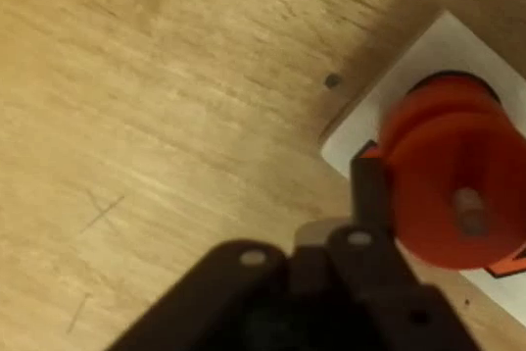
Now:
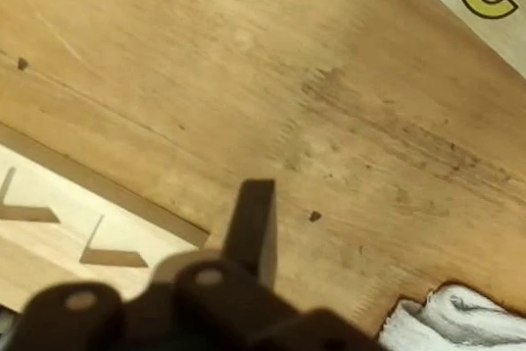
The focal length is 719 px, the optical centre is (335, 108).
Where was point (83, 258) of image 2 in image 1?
out of view
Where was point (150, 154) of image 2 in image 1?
out of view
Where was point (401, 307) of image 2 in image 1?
out of view
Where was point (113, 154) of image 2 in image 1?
out of view
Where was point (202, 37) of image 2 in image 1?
out of view
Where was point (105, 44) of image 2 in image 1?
out of view
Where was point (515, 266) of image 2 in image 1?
out of view
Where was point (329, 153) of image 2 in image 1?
out of view
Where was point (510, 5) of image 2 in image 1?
out of view
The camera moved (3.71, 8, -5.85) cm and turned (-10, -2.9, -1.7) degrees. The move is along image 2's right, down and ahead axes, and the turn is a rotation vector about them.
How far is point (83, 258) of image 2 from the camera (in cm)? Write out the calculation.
Match in image 1: out of view, so can't triangulate
Estimated depth ≈ 35.8 cm
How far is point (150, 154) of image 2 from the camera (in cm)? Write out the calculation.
Match in image 1: out of view, so can't triangulate
Estimated depth ≈ 34.1 cm
